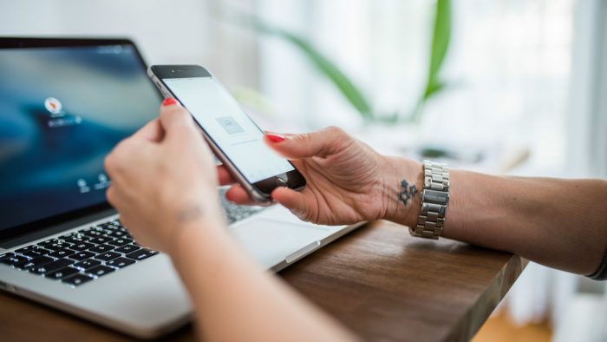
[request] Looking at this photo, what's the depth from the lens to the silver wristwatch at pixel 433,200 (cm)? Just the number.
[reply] 52.5
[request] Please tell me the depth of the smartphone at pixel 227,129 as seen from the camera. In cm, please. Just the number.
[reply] 49.8
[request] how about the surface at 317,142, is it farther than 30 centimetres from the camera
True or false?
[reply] true
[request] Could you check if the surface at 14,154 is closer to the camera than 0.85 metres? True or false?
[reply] true
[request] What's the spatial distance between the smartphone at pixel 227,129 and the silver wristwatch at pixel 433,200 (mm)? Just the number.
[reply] 160
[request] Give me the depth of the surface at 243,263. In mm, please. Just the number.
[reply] 362
